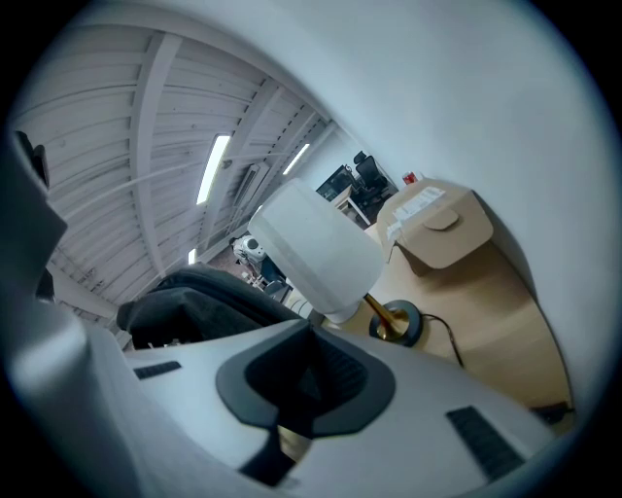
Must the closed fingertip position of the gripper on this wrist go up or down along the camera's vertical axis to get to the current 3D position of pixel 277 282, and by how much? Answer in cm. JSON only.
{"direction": "down", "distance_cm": 30.9}

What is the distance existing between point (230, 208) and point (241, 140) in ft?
8.637

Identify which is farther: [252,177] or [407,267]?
[252,177]

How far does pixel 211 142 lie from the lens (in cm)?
182.3

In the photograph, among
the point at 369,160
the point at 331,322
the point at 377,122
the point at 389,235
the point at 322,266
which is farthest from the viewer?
the point at 369,160

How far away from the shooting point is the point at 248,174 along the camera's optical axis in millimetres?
3394

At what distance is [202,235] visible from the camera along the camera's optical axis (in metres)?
3.830

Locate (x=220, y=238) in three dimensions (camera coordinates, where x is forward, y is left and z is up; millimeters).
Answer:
(4286, 2902, 266)

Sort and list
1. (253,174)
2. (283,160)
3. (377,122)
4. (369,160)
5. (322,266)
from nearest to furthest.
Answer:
(322,266)
(377,122)
(369,160)
(253,174)
(283,160)

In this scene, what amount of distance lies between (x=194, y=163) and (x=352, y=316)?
7.773 ft

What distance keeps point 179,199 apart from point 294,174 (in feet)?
11.457

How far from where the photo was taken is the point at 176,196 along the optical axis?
2.082 meters

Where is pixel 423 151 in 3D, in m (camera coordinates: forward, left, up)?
(0.380, -0.387, 0.330)

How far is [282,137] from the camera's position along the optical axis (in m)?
3.392

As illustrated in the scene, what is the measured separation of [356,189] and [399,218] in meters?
3.089

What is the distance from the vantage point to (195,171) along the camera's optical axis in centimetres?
207.4

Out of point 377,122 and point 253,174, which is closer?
point 377,122

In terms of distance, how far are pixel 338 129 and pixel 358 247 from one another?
4.899 metres

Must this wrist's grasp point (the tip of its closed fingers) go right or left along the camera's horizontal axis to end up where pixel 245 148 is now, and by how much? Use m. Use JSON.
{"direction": "left", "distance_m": 1.184}

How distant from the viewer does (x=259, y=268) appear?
76.54 inches

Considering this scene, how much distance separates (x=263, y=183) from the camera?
14.040 feet

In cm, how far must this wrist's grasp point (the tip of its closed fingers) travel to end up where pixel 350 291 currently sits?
9.1

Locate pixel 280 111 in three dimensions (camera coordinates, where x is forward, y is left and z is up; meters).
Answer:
(2.428, 0.641, 2.872)

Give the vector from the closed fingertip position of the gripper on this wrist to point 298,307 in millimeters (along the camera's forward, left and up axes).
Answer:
(489, 43, -204)

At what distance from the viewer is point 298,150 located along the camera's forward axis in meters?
4.187

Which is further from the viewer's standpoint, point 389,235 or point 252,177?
point 252,177

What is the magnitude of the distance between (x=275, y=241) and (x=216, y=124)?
8.805 ft
